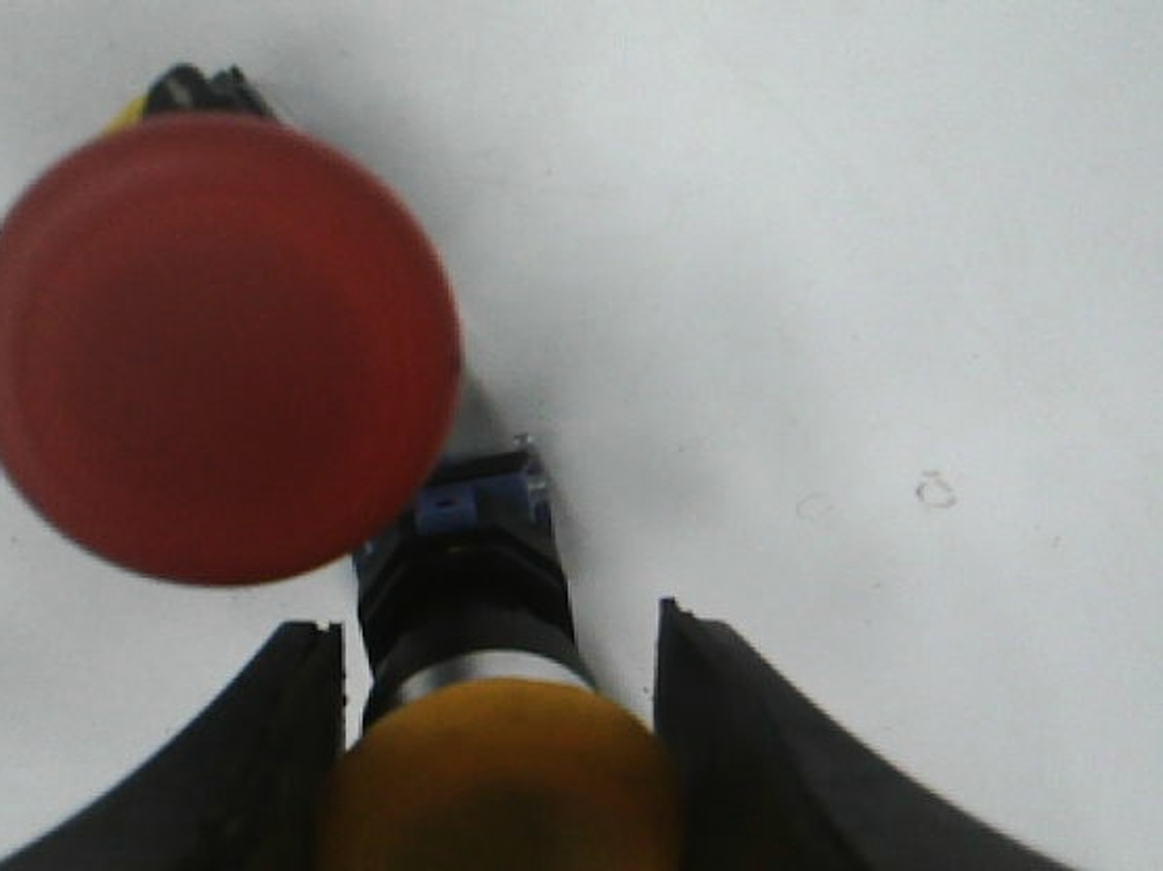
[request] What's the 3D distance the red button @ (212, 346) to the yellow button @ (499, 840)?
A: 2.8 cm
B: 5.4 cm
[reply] B: 5.4 cm
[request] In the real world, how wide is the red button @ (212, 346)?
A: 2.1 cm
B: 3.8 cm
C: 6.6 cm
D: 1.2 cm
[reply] B: 3.8 cm
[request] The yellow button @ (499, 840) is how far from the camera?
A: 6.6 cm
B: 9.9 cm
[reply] B: 9.9 cm
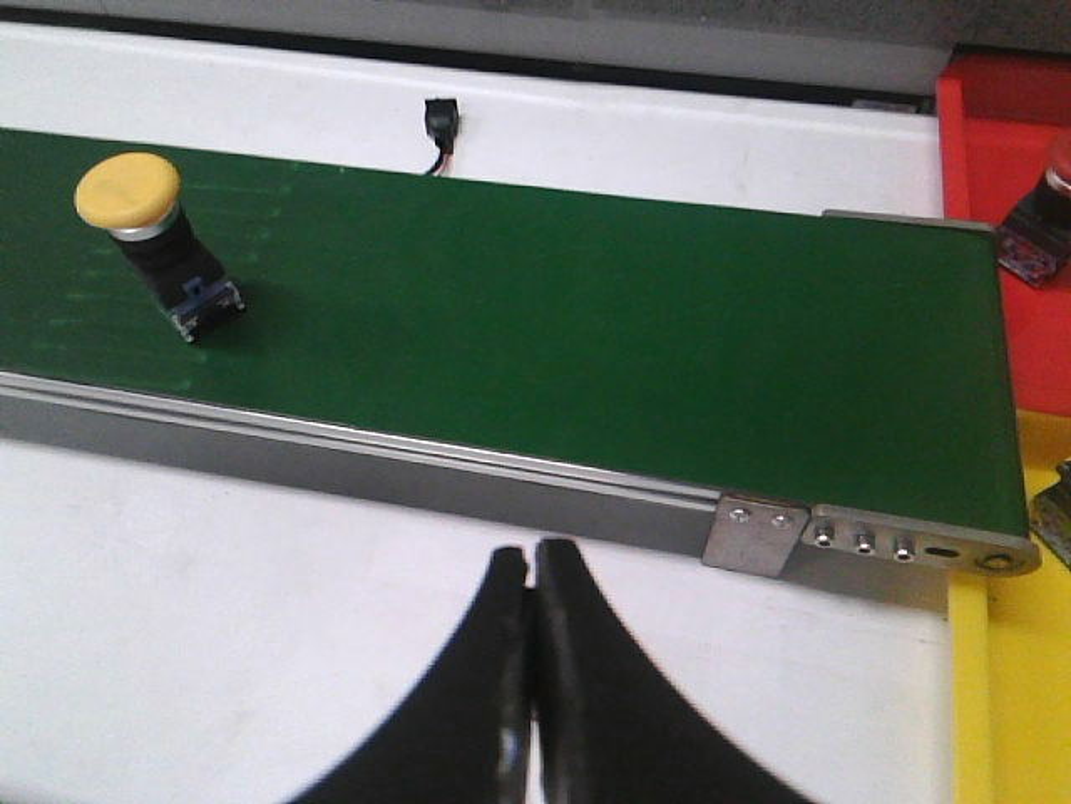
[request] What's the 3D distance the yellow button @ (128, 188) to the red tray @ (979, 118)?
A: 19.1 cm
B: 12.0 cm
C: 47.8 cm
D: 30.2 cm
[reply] C: 47.8 cm
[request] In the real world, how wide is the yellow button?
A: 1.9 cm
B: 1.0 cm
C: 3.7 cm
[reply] C: 3.7 cm
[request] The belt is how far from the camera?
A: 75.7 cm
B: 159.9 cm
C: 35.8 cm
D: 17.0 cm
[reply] C: 35.8 cm
